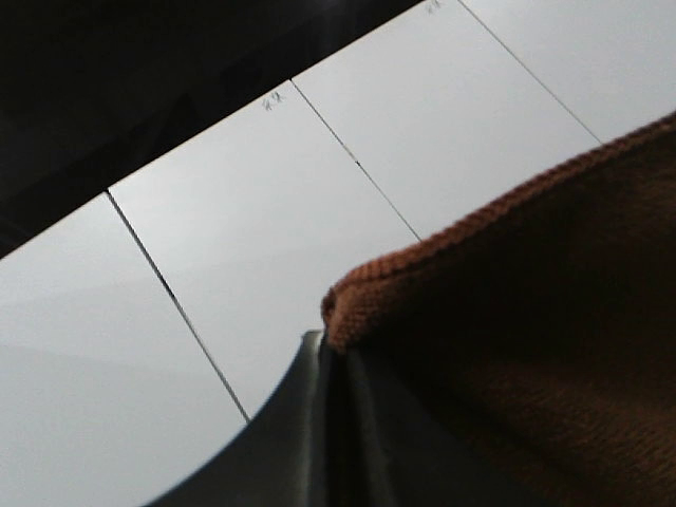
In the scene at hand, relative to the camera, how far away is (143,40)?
1800mm

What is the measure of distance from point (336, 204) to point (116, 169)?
1.66m

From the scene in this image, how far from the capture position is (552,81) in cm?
81.4

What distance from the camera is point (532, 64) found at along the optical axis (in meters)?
0.83

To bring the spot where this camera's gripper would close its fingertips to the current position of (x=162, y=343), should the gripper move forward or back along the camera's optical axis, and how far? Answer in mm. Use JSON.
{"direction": "forward", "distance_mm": 537}

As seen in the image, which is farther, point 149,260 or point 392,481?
point 149,260

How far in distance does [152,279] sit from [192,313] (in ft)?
0.25

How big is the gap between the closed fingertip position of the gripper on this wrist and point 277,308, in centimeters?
56.0

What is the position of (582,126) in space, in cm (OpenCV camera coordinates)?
(36.3, -15.4, 77.5)

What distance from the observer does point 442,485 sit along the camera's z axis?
63 mm

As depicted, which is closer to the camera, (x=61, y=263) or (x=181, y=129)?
(x=61, y=263)

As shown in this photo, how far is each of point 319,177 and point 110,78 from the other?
140.4 cm

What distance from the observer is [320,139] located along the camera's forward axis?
0.78 meters

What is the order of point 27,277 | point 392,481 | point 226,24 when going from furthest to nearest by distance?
point 226,24
point 27,277
point 392,481

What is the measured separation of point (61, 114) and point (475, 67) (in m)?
1.57

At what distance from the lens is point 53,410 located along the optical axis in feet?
2.05

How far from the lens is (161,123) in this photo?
204.9cm

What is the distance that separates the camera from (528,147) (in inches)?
30.27

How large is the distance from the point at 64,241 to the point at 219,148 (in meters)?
0.25

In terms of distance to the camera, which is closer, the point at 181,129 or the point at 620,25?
the point at 620,25

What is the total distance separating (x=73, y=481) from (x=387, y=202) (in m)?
0.51

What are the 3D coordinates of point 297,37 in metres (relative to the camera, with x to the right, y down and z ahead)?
(-0.150, -0.747, 2.028)

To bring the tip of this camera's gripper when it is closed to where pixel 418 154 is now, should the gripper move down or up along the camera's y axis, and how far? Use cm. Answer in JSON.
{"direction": "up", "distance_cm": 14.3}

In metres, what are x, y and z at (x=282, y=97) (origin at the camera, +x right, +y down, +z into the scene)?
(-0.084, -0.208, 0.816)

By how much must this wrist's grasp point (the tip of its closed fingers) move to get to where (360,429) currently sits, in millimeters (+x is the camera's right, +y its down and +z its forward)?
(4, 0, -38)

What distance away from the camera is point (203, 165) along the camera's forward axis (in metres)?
0.77

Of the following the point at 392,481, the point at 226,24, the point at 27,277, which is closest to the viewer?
the point at 392,481
